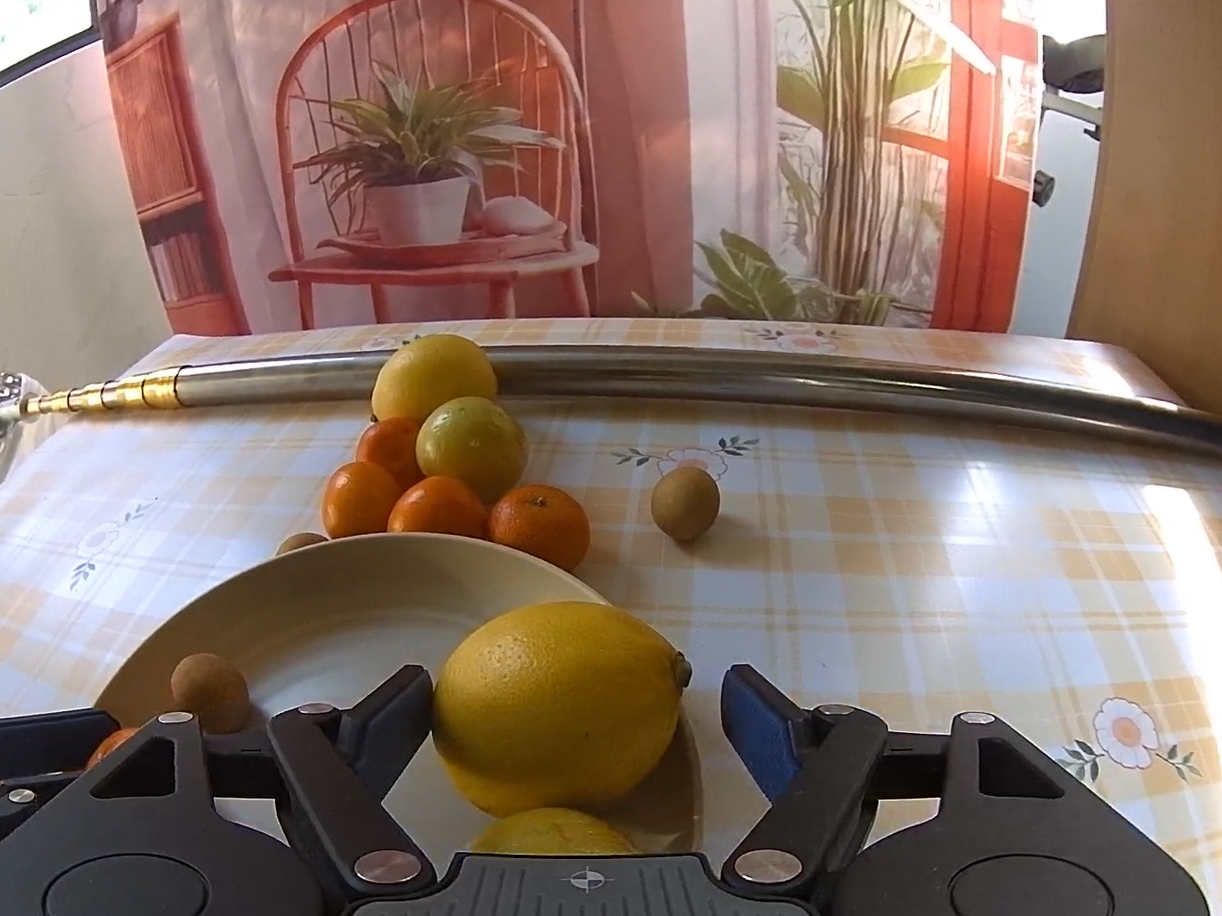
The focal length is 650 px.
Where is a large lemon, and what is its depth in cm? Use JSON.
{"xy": [554, 708], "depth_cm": 11.6}
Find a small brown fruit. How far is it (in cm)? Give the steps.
Location: (688, 493)
Edges: (660, 528), (711, 477)
Size in the image = sqrt((711 - 660)^2 + (528 - 477)^2) = 72 px
True size ≈ 2.8 cm
Distance = focal length * true size / size in the image = 650 * 2.8 / 72 = 25.3 cm
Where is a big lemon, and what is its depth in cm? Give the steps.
Location: (472, 442)
Edges: (424, 421), (522, 468)
Size in the image = sqrt((522 - 424)^2 + (468 - 421)^2) = 109 px
True size ≈ 4.5 cm
Distance = focal length * true size / size in the image = 650 * 4.5 / 109 = 26.8 cm
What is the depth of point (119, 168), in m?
0.830
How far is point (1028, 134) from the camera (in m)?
0.460
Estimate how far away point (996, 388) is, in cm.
28.9
